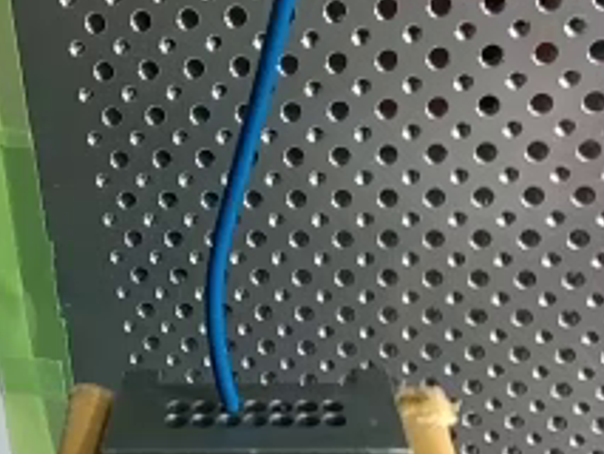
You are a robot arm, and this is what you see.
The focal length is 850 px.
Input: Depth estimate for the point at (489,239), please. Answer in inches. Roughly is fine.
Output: Estimated at 15 in.
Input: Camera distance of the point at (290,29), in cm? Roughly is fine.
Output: Roughly 35 cm.
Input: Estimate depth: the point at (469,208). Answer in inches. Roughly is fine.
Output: Around 15 in.
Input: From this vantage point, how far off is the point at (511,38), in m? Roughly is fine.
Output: Looks like 0.34 m.
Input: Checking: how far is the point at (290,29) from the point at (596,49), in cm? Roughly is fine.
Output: Straight line: 12 cm.
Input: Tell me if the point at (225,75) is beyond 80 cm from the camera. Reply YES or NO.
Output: NO
